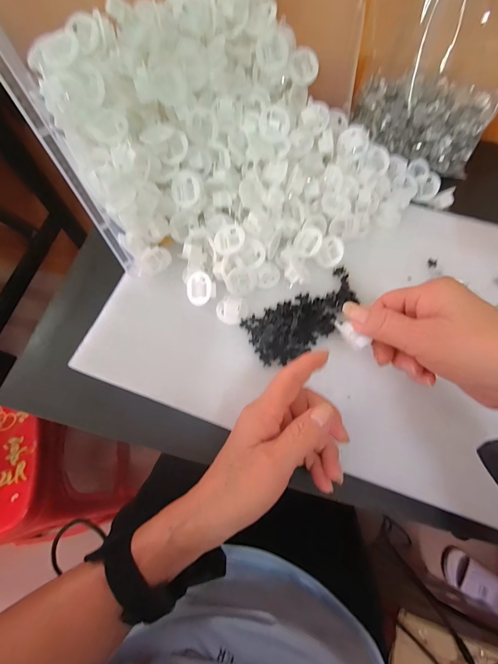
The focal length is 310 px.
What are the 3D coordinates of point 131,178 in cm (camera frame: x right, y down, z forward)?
(-11.1, -14.4, 28.8)

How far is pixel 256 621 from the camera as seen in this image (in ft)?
0.899

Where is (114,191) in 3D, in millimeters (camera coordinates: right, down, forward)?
(-125, -131, 285)

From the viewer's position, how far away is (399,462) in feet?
0.885

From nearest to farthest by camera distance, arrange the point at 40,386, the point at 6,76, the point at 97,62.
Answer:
the point at 6,76, the point at 97,62, the point at 40,386

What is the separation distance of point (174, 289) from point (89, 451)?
93.8 centimetres

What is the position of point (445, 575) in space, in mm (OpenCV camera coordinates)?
(546, 678, 851)

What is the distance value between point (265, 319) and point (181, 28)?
0.921ft

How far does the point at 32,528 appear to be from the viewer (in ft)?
1.843

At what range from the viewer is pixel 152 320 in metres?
0.320

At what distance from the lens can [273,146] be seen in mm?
327

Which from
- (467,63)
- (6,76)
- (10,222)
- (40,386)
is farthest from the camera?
(10,222)

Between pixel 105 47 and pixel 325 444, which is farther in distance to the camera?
pixel 105 47

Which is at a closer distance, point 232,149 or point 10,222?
point 232,149

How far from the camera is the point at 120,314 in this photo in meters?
0.318

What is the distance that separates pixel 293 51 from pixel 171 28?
12.8 cm

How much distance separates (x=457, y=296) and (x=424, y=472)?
16.0 centimetres

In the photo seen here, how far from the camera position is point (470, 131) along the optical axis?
1.186ft

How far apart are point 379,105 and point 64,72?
0.317 meters

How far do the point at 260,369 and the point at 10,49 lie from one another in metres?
0.355

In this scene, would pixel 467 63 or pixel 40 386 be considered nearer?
pixel 40 386

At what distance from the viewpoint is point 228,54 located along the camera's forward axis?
314 millimetres

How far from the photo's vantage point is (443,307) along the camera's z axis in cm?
19.6
